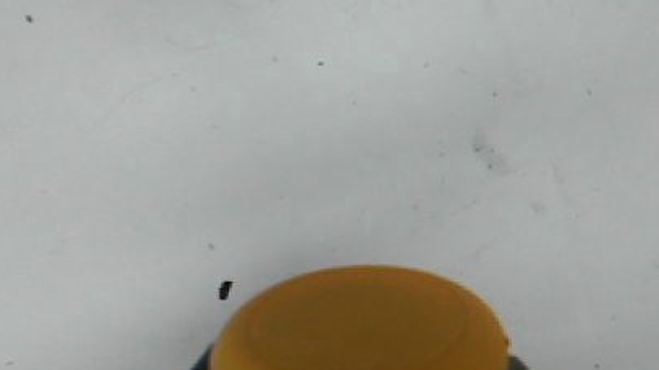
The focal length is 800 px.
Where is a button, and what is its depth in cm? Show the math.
Location: (355, 364)
Endpoints: (210, 365), (506, 365)
Size in the image = 506 - 210 = 296 px
Physical size ≈ 3.7 cm
Depth = focal length * physical size / size in the image = 800 * 3.7 / 296 = 10.0 cm
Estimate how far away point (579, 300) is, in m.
0.254
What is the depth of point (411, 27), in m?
0.249
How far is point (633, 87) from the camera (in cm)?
25.5
